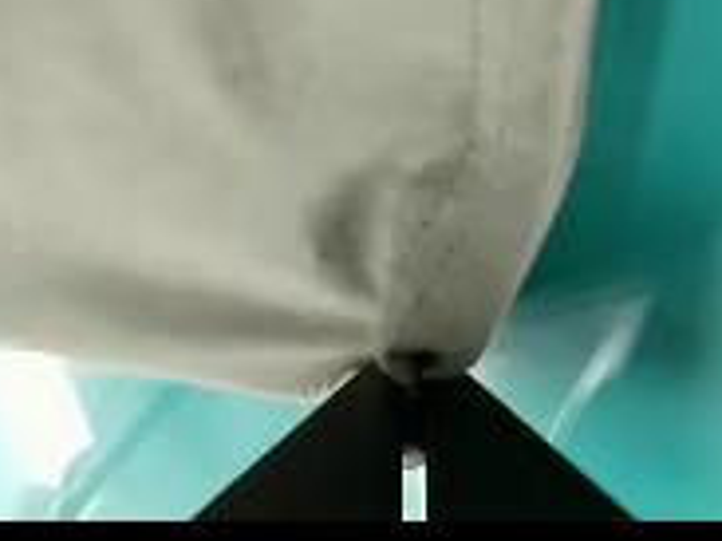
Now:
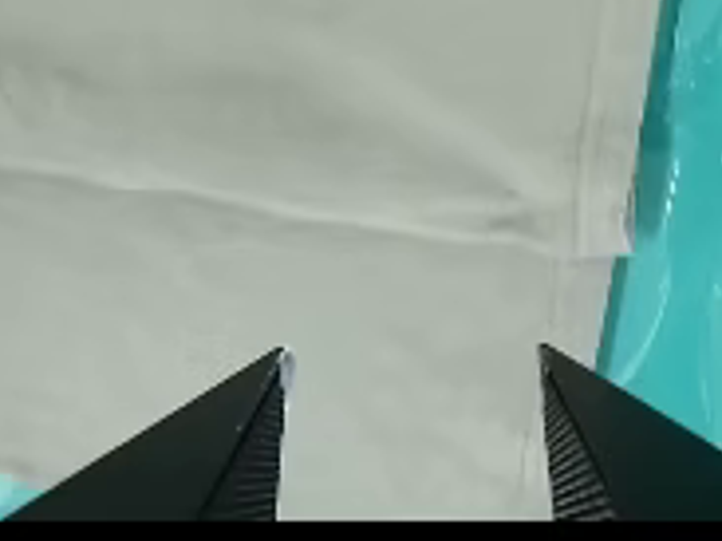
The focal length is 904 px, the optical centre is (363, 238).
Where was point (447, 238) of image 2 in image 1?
out of view
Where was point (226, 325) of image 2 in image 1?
out of view
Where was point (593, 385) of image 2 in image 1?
on the gripper
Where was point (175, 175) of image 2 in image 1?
out of view
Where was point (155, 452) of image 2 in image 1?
on the gripper
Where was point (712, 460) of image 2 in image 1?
on the gripper
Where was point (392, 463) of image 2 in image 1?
out of view
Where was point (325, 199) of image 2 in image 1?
out of view
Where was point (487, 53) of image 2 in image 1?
out of view
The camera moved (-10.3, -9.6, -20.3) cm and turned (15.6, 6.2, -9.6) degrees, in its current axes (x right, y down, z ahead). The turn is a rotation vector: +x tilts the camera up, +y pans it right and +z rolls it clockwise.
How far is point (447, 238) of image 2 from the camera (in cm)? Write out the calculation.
Match in image 1: out of view, so can't triangulate
Depth by eye: about 33.8 cm
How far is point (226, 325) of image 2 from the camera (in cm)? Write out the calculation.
Match in image 1: out of view, so can't triangulate
Depth by eye: about 37.4 cm
